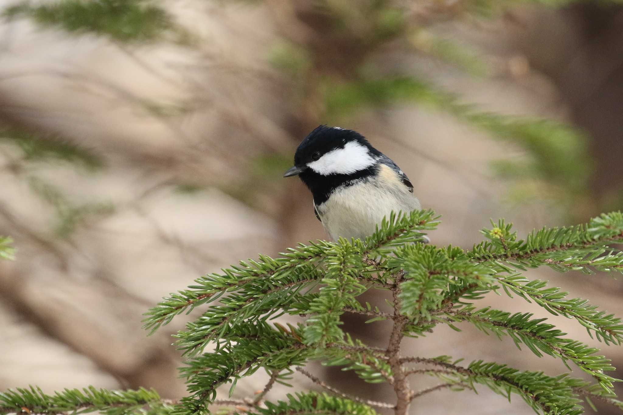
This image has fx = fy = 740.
Tell me the distance from the camera to the conifer branch located at column 538, row 338. Approximately 26.9 cm.
For this image, determine the depth of the thin side branch located at column 344, row 394. Approximately 30.2 cm.
checking depth order, the small bird located at column 351, row 182 or the spot at column 551, row 162 nearer the camera? The small bird located at column 351, row 182.
Say the depth of the spot at column 569, row 149. Approximately 46.9 cm.
